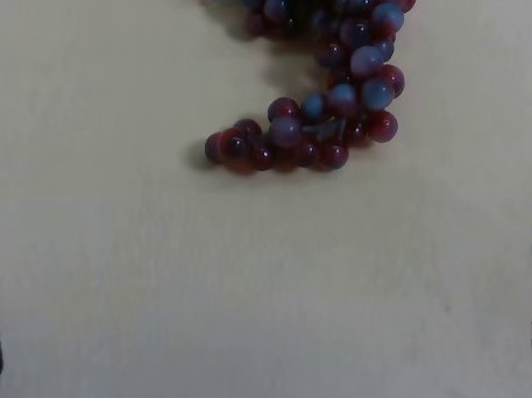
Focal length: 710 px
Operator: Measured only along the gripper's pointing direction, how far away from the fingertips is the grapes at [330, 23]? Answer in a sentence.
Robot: Along where the gripper points, the separation between its tips and the grapes at [330, 23] is 32.2 cm.
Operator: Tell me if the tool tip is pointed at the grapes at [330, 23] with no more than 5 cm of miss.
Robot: no
